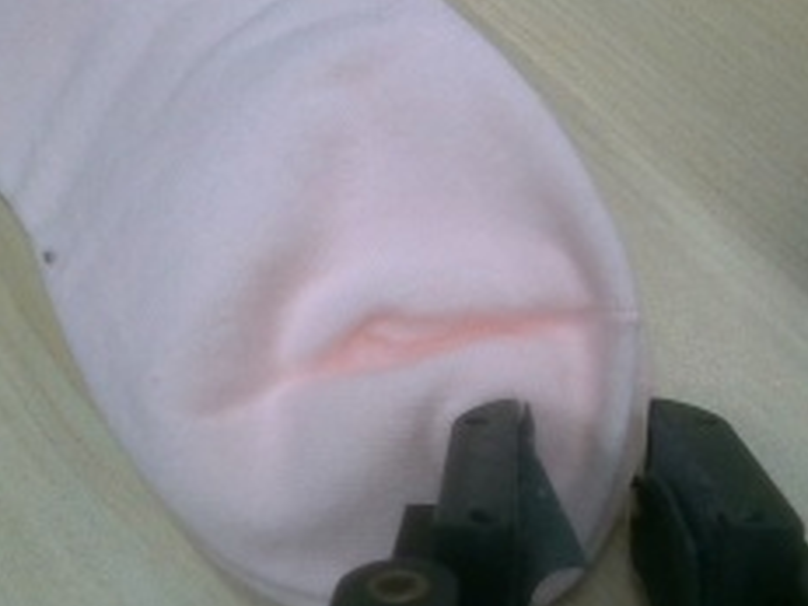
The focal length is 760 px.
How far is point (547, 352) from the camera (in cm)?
10.0
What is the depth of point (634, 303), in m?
0.119
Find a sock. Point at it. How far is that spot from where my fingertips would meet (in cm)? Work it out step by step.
Where the fingertips would meet: pixel (573, 454), depth ≈ 11.2 cm
Sock: pixel (281, 162), depth ≈ 12.4 cm
Forward = object depth − fingertip depth = 12.4 − 11.2 = 1.2 cm
Right of the fingertips ≈ -4.7 cm
Down from the fingertips ≈ -4.7 cm
Distance = √(forward² + right² + down²) = √(1.2² + (-4.7)² + (-4.7)²) = 6.8 cm
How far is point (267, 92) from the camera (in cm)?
12.8
